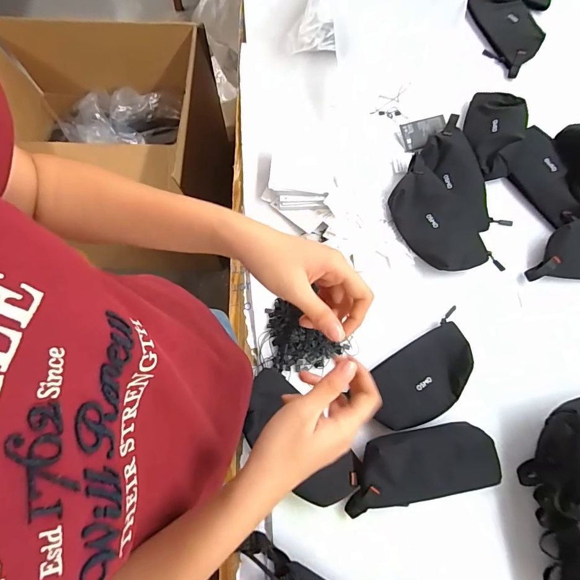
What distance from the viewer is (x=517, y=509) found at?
0.50 metres

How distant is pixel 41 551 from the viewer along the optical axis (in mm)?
172

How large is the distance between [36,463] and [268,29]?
2.721 ft

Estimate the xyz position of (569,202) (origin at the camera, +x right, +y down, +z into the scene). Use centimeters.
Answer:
(47.3, -14.8, 61.2)

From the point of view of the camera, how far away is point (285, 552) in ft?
1.51

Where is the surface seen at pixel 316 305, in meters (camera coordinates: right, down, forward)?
(0.022, 0.012, 0.295)

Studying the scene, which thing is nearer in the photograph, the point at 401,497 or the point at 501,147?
the point at 401,497

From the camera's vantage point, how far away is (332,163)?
0.64 metres

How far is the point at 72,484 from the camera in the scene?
0.19 metres

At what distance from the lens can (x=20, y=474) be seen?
0.550 feet

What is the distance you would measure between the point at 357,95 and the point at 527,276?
451 millimetres

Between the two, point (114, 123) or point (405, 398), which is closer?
point (405, 398)

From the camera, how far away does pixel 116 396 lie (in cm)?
22.1

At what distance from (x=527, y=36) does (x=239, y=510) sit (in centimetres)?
97.4

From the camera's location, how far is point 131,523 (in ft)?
0.79

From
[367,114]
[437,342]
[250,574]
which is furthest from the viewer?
[367,114]

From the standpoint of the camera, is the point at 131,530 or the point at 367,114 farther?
the point at 367,114

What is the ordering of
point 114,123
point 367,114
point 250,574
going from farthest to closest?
1. point 114,123
2. point 367,114
3. point 250,574

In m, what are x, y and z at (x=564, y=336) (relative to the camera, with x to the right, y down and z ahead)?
(0.442, 0.075, 0.582)

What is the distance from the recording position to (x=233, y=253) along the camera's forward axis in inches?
11.78

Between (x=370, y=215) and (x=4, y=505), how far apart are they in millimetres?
570

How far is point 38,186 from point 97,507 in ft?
0.81

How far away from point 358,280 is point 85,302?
0.20 metres
